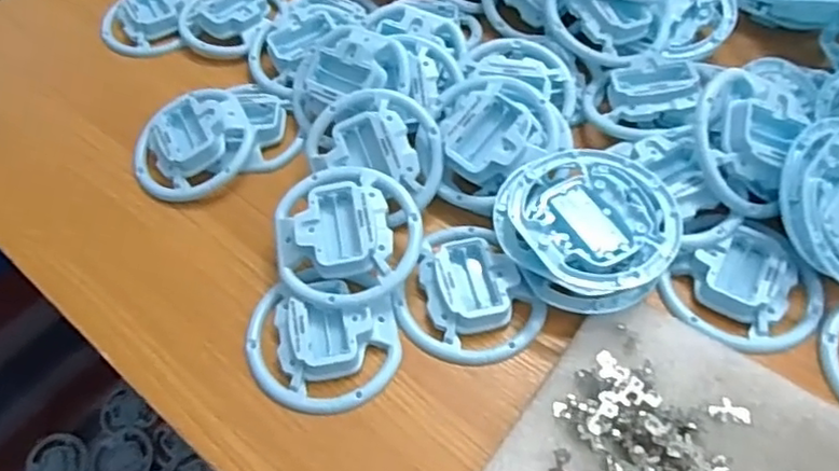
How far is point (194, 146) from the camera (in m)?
0.51
